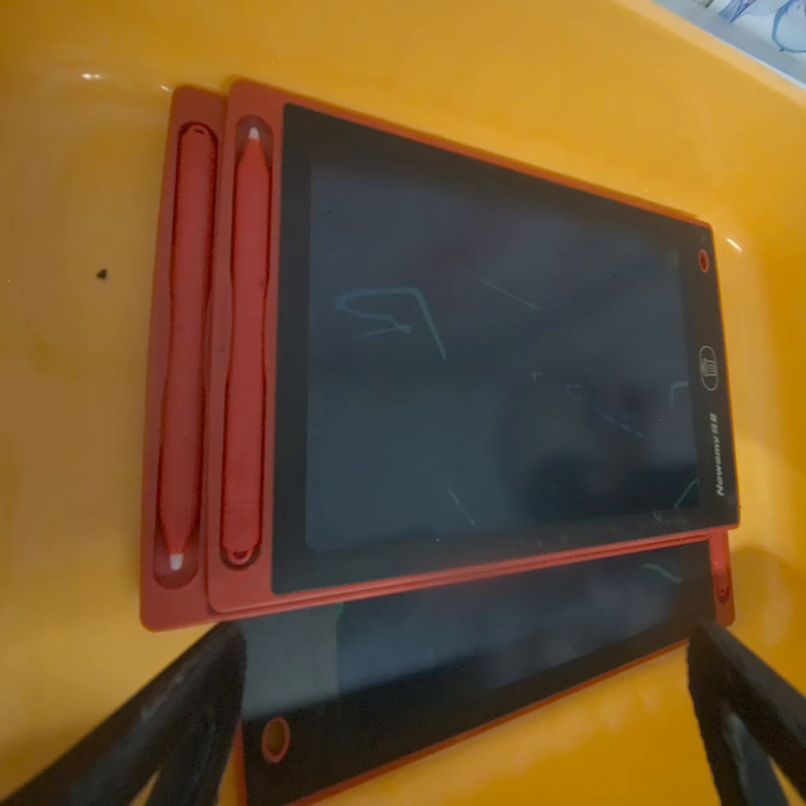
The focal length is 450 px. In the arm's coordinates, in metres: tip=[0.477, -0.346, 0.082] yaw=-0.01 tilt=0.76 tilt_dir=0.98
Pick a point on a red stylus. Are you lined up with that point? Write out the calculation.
Red stylus: pixel (195, 160)
Spot straight below the gripper: (389, 587)
Error right in the picture ≈ -0.061 m
Error up in the picture ≈ 0.116 m
Picture right, in the arm's axes = (cos(yaw), sin(yaw)) = (cos(-0.01), sin(-0.01)) = (1.000, -0.010)
Picture up, in the arm's axes = (-sin(yaw), cos(yaw)) = (0.010, 1.000)
Move = error right × picture right + error up × picture up = -0.061 × (1.000, -0.010) + 0.116 × (0.010, 1.000) = (-0.060, 0.117) m
Target = tip + move = (0.477, -0.346) + (-0.060, 0.117) = (0.417, -0.229) m
Length of the move = √((-0.060)² + 0.117²) = 0.131 m
Lined up (within 0.02 m)? 0.131 ≥ 0.02, so no
